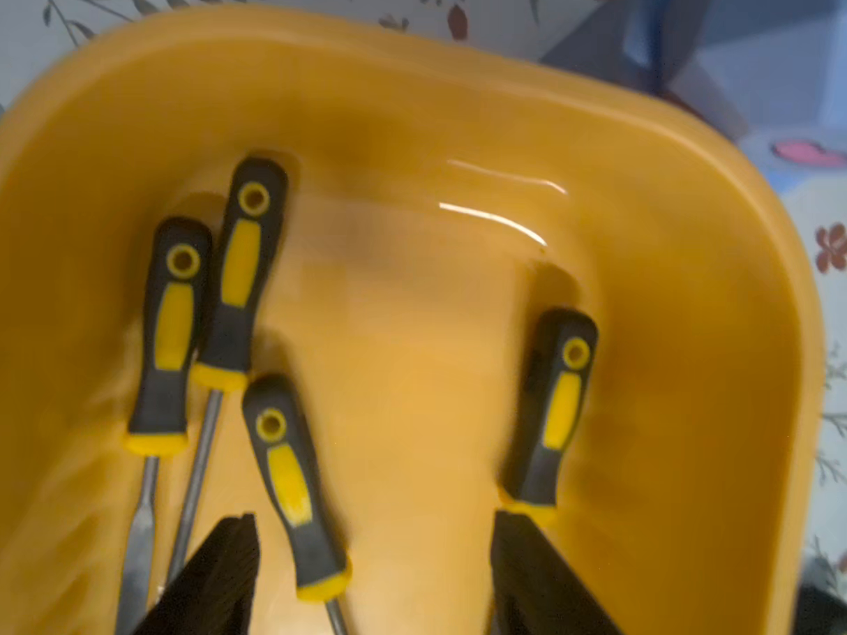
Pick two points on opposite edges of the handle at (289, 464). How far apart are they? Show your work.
True size ≈ 6.3 cm
Edges: (263, 376), (329, 600)
Size in pixels = √((329 − 263)² + (600 − 376)²) = 234 px
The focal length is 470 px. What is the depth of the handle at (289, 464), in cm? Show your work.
Distance from the camera = focal length × true size / size in pixels = 470 × 6.3 / 234 = 12.7 cm
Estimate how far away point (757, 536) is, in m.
0.10
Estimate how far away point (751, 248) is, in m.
0.10
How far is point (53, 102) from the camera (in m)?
0.08
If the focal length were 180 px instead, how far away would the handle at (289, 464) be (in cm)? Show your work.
Distance from the camera = focal length × true size / size in pixels = 180 × 6.3 / 234 = 4.8 cm
